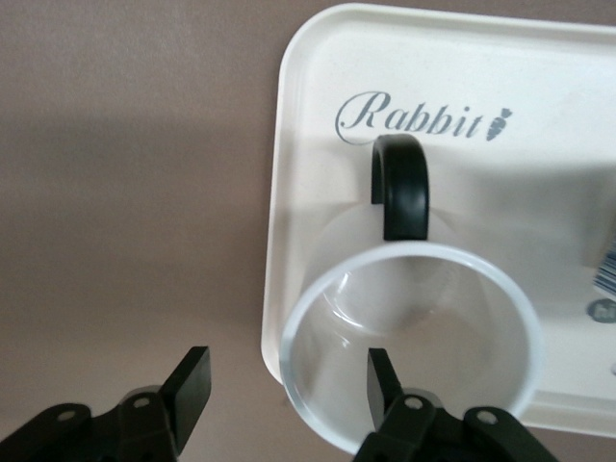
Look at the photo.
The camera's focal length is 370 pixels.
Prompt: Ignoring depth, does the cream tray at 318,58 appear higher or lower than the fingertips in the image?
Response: higher

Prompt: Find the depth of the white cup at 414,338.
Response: 8.5 inches

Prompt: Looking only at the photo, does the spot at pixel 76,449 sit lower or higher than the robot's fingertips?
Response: lower

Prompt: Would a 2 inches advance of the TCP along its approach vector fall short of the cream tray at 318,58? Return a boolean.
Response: false

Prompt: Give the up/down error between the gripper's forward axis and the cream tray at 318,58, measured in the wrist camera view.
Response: up by 5.8 inches

